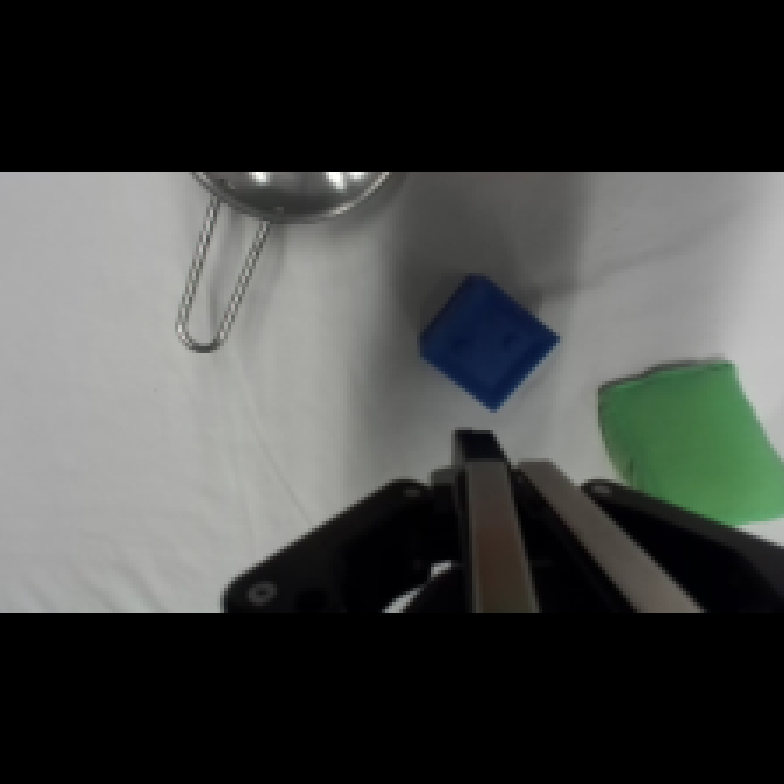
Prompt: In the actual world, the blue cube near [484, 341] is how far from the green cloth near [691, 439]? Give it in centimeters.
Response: around 14.7 centimetres

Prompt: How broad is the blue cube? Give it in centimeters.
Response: around 5.8 centimetres

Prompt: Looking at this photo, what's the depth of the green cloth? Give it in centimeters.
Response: around 26.0 centimetres

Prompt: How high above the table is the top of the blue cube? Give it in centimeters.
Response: around 5.2 centimetres

